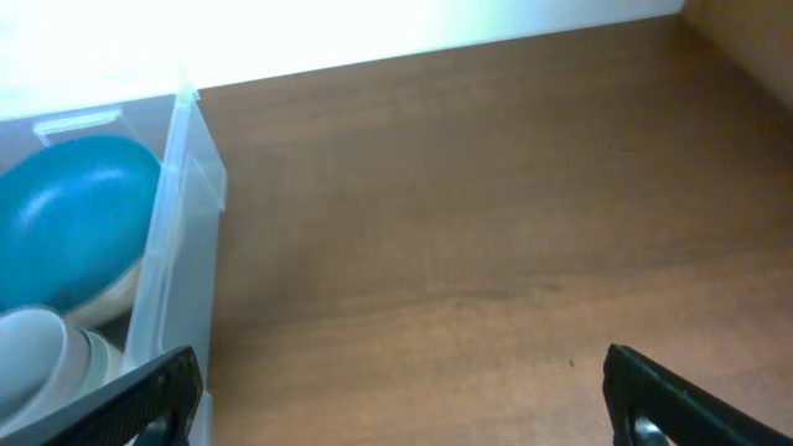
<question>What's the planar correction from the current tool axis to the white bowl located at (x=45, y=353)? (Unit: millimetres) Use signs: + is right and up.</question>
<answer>(-231, -117)</answer>
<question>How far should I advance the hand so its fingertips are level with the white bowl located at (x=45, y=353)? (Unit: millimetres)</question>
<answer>130</answer>
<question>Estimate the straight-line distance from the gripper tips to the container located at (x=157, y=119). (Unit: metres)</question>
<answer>0.433</answer>
